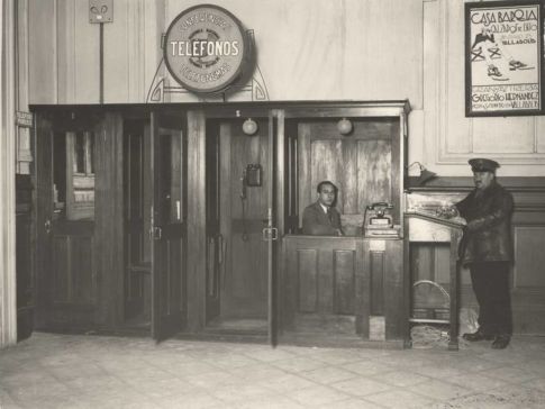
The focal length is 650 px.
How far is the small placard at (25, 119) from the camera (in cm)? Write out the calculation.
Edges: (15, 118), (33, 118)
Actual size across the line of sight ≈ 17.6 cm
Apparent size = 33 - 15 = 18 px
Depth = focal length × actual size / apparent size = 650 × 17.6 / 18 = 635.6 cm
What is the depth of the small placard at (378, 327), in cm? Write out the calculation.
Edges: (377, 316), (377, 341)
Actual size across the line of sight ≈ 23.2 cm
Apparent size = 341 - 316 = 25 px
Depth = focal length × actual size / apparent size = 650 × 23.2 / 25 = 603.2 cm
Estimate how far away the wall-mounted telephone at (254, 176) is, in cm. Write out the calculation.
Edges: (253, 163), (253, 187)
Actual size across the line of sight ≈ 26.3 cm
Apparent size = 187 - 163 = 24 px
Depth = focal length × actual size / apparent size = 650 × 26.3 / 24 = 712.3 cm
